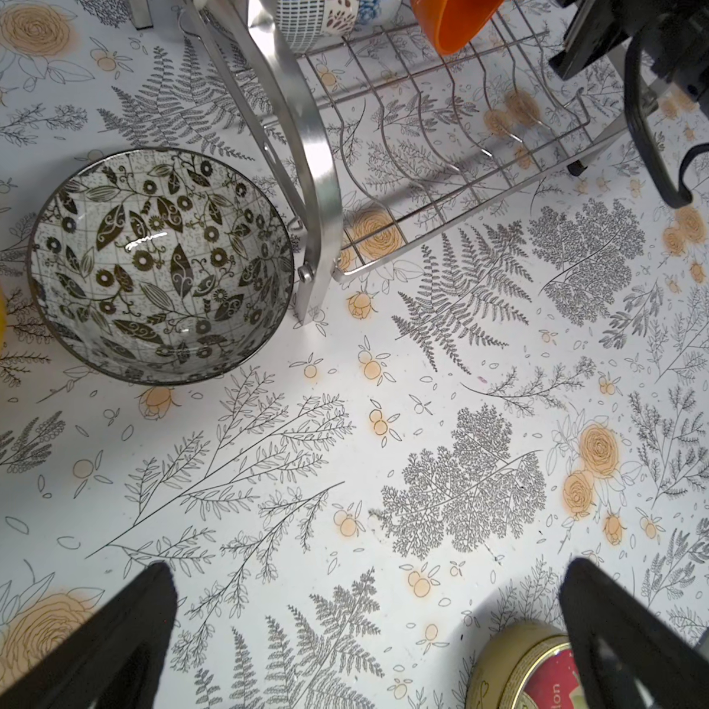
Input: Should someone behind the camera, looking the same way, grab the dark floral bowl seen at [161, 265] with their left or right hand to avoid reaching across their body?
Output: left
Input: To centre the red flower tin seen at [529, 669], which direction would be counterproductive to pan, left or right?
Output: left
Input: Would tapping the dark floral bowl seen at [161, 265] from the left move it closer to the middle of the image?
Output: yes
